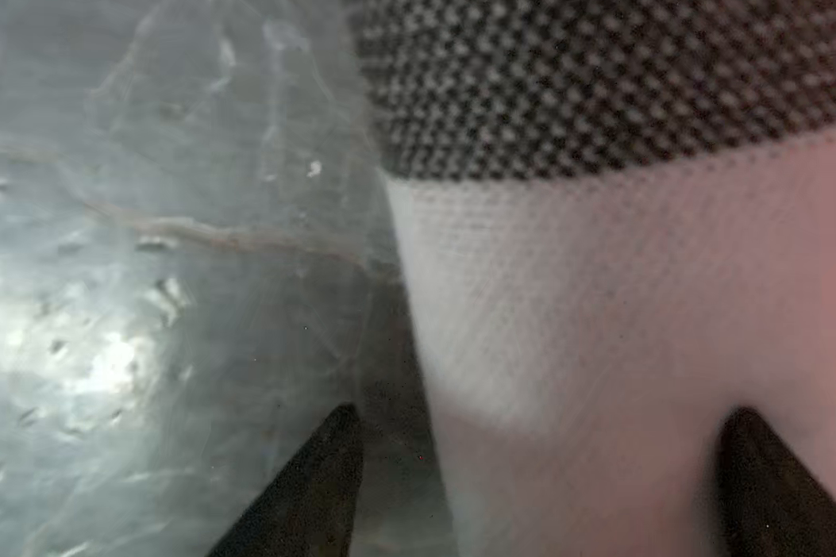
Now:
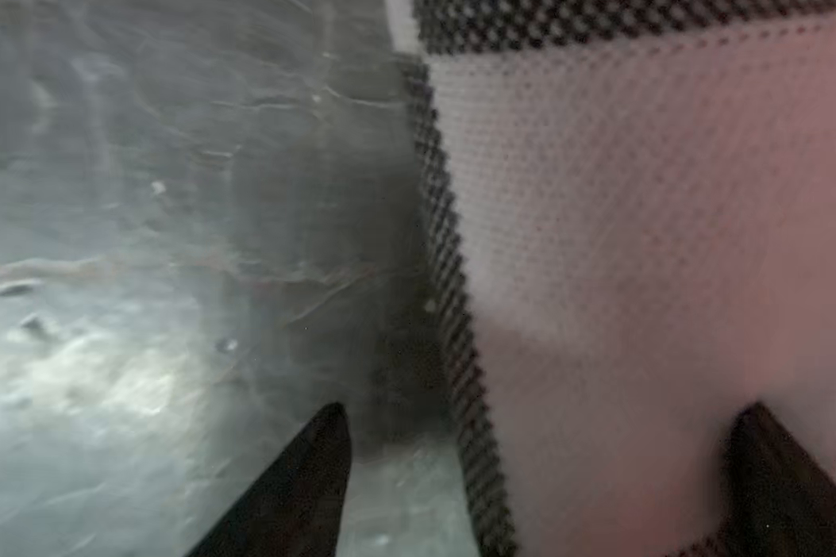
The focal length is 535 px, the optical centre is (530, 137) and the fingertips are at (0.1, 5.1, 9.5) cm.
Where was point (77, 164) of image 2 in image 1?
[244, 129]
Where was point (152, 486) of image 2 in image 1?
[239, 476]
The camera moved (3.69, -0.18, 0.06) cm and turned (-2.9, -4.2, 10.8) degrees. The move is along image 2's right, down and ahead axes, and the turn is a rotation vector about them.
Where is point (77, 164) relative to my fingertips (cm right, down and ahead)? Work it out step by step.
Match in image 1: (244, 129)
Lens distortion: small
With the camera's turn undone = (244, 129) rotated by (2.9, 4.2, -10.8) degrees = (293, 151)
Parallax in x = 293 − 77 = 216 px
Pixels from centre = 293 − 530 = -237 px
Depth = (focal length × move right − pixels from centre × move ahead) / parallax = (535 × 3.69 − (-237) × 0.06) / 216 = (1974.15 − (-14.22)) / 216 = 1988.37 / 216 = 9.2 cm
Right of the camera = (x − centre x) × depth / focal length = (77 − 530) × 9.2 / 535 = -7.8 cm
Down from the camera = (y − centre y) × depth / focal length = (164 − 137) × 9.2 / 535 = 0.5 cm
From the fingertips = (right, down, depth) − fingertips = (-7.8, 0.5, 9.2) − (0.1, 5.1, 9.5) = (-7.9, -4.6, -0.3) cm
Would the fingertips close on that exact spot? no
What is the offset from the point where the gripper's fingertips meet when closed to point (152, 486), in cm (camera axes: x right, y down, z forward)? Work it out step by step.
Match in image 1: (239, 476)
Lens distortion: small
With the camera's turn undone = (239, 476) rotated by (2.9, 4.2, -10.8) degrees = (357, 471)
Parallax in x = 357 − 152 = 205 px
Pixels from centre = 357 − 530 = -173 px
Depth = (focal length × move right − pixels from centre × move ahead) / parallax = (535 × 3.69 − (-173) × 0.06) / 205 = (1974.15 − (-10.38)) / 205 = 1984.53 / 205 = 9.7 cm
Right of the camera ≈ -6.9 cm
Down from the camera ≈ 5.9 cm
From the fingertips = (right, down, depth) − fingertips = (-6.9, 5.9, 9.7) − (0.1, 5.1, 9.5) = (-7.0, 0.8, 0.2) cm
Would the fingertips close on that exact spot? no
